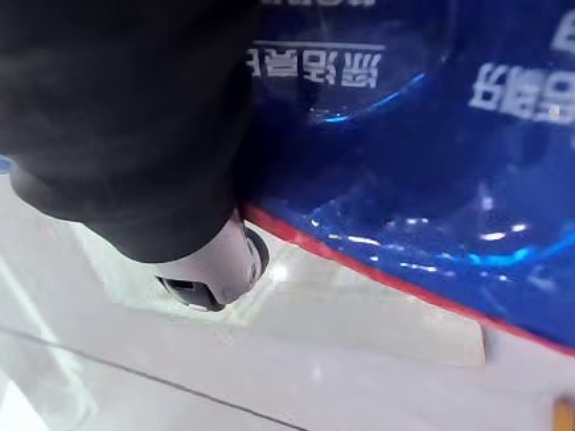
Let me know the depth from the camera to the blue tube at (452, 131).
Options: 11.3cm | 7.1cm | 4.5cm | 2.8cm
7.1cm

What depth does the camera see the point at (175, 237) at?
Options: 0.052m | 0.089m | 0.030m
0.089m

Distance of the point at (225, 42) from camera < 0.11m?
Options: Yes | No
Yes

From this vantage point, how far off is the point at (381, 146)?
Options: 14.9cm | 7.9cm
7.9cm

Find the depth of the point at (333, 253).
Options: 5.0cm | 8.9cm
8.9cm

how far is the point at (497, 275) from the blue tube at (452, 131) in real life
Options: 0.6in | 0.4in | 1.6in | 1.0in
1.0in

